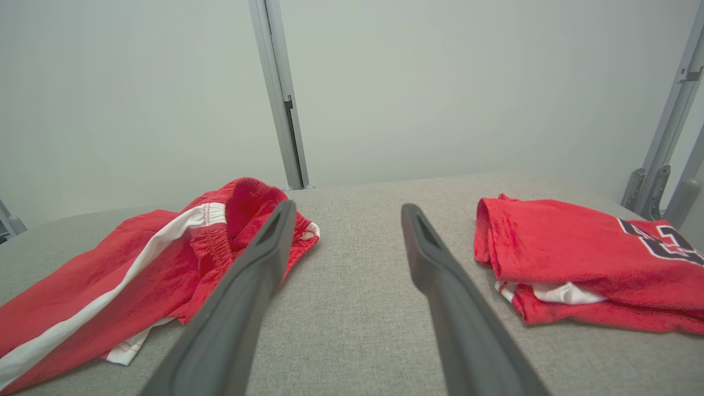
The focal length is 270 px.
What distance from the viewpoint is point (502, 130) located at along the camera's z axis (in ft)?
2.34

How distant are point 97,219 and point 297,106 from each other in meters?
0.49

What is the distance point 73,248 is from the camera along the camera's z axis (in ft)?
1.26

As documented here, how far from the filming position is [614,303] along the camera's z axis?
21.0 cm

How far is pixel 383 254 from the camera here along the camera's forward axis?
300 mm

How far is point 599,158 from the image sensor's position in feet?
2.38

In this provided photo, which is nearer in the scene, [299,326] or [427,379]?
[427,379]

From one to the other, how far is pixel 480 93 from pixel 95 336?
804 millimetres

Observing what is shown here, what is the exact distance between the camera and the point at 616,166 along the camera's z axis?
0.73 metres

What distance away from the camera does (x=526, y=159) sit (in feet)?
2.44

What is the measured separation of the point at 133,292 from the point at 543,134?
34.93 inches

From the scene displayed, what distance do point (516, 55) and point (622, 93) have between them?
11.94 inches

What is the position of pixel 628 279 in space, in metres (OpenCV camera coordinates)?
(0.224, 0.069, 0.205)

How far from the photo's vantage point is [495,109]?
0.69 m

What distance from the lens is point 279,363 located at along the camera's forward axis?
205 millimetres

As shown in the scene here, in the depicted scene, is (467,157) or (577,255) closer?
(577,255)

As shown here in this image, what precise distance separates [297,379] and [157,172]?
0.82 metres

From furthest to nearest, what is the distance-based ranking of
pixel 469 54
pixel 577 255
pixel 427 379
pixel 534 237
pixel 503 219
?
pixel 469 54 → pixel 503 219 → pixel 534 237 → pixel 577 255 → pixel 427 379

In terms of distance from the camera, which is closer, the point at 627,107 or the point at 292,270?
the point at 292,270

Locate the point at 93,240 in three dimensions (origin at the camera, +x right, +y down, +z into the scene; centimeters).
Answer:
(-39.5, 7.2, 40.1)

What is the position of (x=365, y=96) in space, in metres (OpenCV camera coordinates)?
(0.040, -0.251, 0.693)

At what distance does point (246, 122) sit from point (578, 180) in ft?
3.11

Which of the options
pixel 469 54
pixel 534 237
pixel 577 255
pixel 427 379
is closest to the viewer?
pixel 427 379
